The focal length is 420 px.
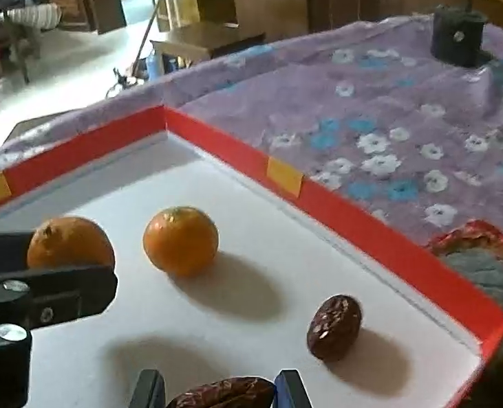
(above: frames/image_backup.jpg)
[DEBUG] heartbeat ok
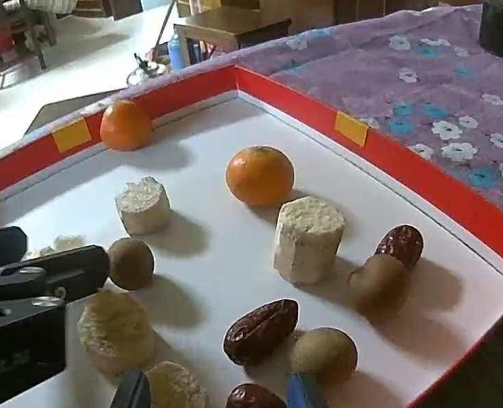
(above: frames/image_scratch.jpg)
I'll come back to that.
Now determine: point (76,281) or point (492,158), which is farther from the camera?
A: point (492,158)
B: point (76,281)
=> A
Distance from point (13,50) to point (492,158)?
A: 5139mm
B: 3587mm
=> B
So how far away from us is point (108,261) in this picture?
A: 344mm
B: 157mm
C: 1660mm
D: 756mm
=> B
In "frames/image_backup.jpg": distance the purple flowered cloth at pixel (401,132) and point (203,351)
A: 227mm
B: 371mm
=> A
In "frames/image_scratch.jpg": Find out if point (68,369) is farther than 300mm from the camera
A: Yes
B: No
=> B
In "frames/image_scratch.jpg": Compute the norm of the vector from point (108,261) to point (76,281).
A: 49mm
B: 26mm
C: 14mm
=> B
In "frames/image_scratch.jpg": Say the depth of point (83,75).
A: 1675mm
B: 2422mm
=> B
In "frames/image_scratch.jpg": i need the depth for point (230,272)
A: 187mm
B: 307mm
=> A
